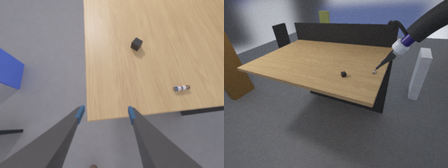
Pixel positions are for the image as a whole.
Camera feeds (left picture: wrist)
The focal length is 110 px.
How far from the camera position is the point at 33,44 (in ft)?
5.28

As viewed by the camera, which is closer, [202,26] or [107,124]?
[202,26]

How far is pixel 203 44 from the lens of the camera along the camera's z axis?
1.402 feet

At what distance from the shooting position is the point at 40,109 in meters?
1.28

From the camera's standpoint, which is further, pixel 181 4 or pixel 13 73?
pixel 13 73

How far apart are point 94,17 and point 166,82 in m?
0.41

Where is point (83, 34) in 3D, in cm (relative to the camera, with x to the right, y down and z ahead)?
(-42.5, -75.7, 166.6)

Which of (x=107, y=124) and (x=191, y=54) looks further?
(x=107, y=124)

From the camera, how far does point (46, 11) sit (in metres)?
1.85

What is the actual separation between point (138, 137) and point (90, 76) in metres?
0.31

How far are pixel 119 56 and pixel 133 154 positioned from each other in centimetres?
108.9

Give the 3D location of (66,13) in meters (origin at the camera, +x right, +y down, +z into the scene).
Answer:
(-0.759, -1.165, 1.823)

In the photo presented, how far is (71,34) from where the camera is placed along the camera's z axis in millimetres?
1666

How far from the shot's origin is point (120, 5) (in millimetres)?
509

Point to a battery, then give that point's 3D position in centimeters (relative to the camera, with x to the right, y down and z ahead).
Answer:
(181,87), at (22.2, 1.3, 35.1)

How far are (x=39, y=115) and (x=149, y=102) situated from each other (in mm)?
1340

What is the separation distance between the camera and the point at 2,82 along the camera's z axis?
1.16m

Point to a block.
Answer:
[136,44]

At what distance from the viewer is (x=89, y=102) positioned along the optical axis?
0.35 meters
